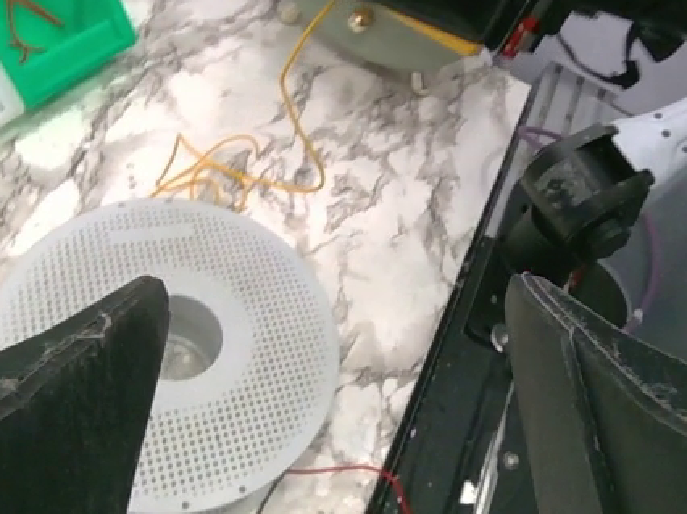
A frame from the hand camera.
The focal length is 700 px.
After going 40mm forward, am I still short of the perforated white spool at [237, 419]? yes
lateral offset of the perforated white spool at [237, 419] from the gripper fingers? My estimate is 68mm to the left.
